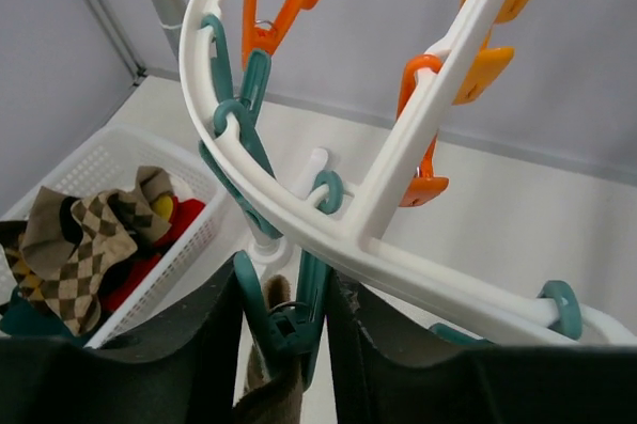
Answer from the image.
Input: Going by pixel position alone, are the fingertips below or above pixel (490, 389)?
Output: In the picture, the fingertips are above pixel (490, 389).
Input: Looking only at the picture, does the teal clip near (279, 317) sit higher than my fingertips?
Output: No.
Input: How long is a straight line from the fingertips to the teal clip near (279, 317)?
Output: Something like 0.022 m.
